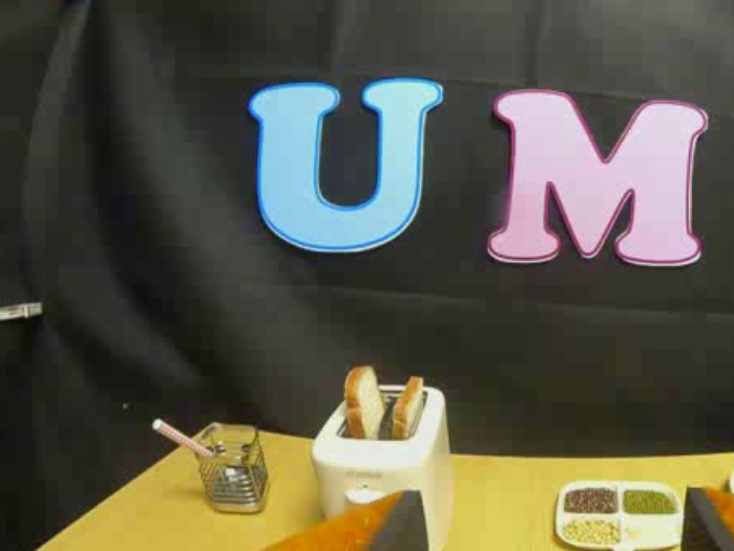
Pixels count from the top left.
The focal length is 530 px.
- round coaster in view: 0.
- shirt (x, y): Not found.
- divided dish (x, y): (x=621, y=516)
- distance the spot at (x=721, y=10) to the spot at (x=350, y=91): 687 mm.
